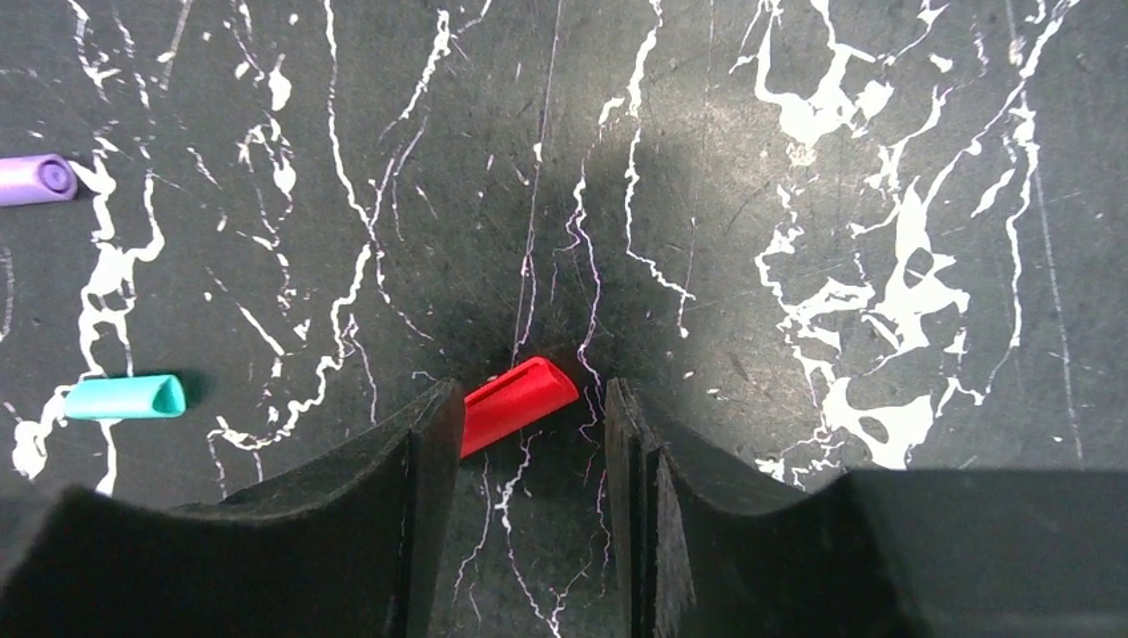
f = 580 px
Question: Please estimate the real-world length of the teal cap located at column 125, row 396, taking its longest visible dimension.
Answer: 3.4 cm

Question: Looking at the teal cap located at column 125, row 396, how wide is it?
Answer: 1.2 cm

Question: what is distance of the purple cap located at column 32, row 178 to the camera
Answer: 15.2 cm

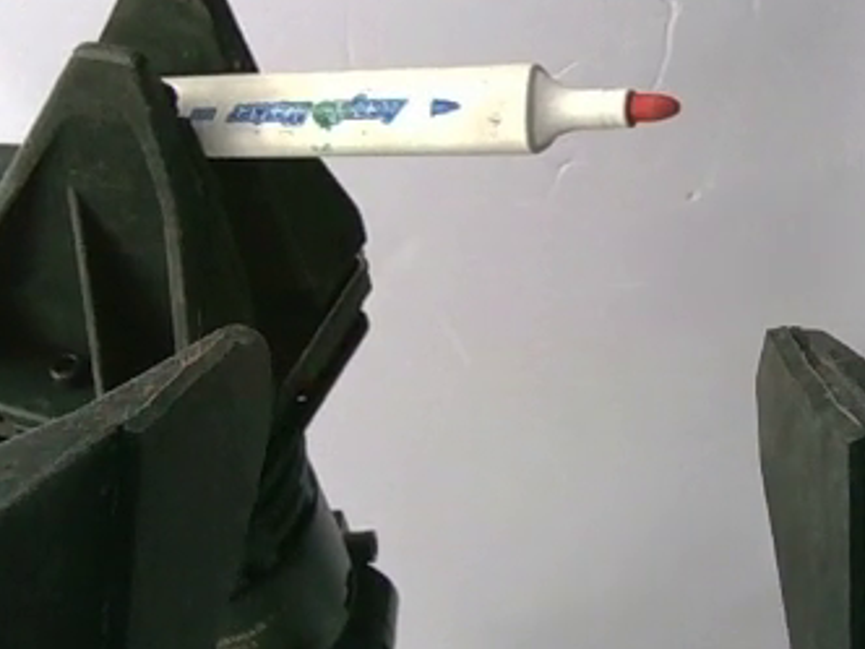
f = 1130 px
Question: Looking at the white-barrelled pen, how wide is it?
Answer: 1.2 cm

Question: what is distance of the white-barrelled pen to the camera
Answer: 16.1 cm

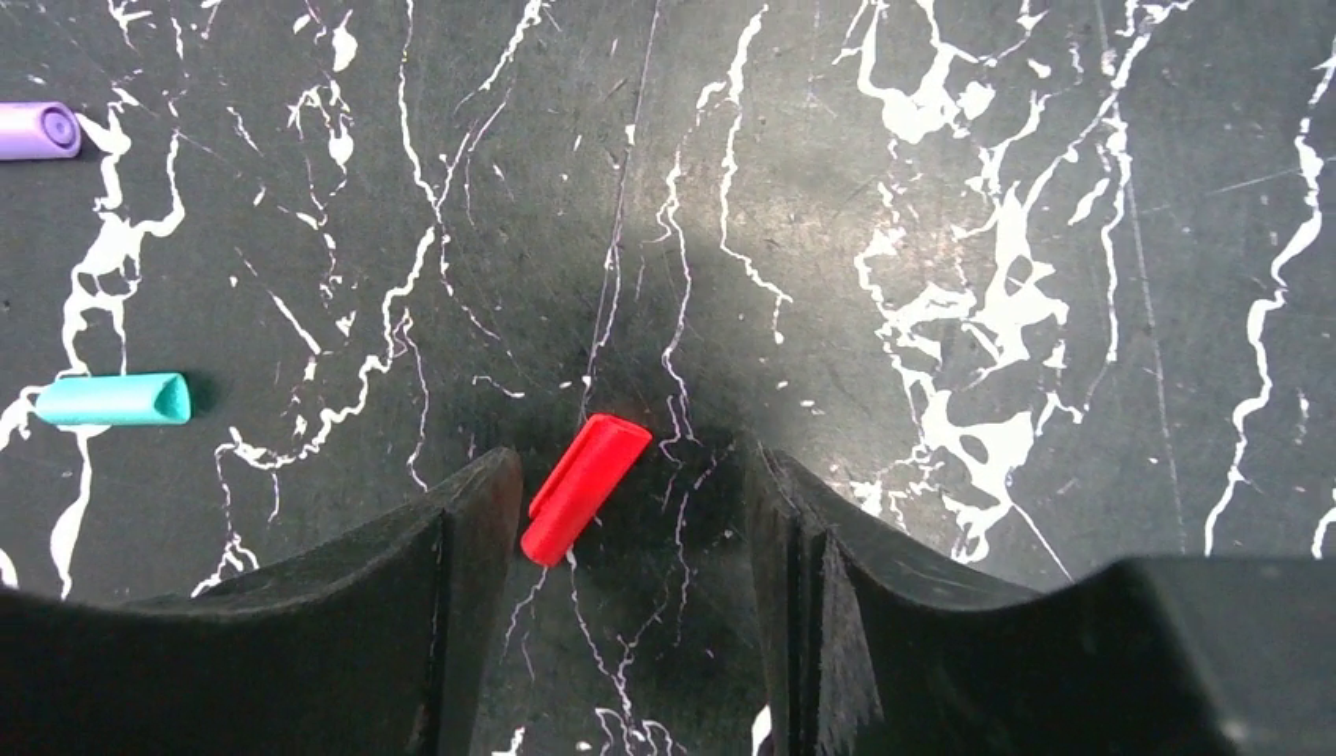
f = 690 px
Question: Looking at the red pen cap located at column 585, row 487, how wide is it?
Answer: 1.5 cm

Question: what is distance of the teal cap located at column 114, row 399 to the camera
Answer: 16.3 cm

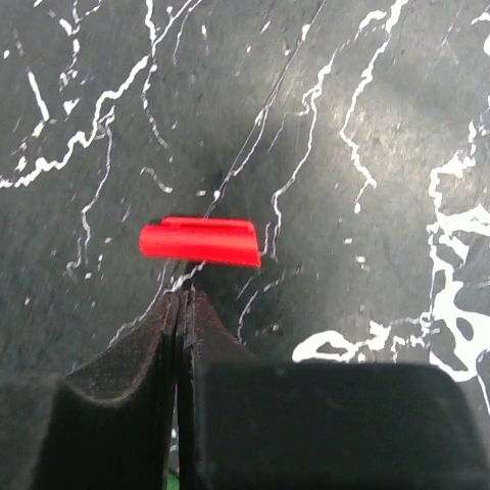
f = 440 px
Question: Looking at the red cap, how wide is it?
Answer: 1.6 cm

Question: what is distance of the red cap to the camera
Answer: 14.7 cm

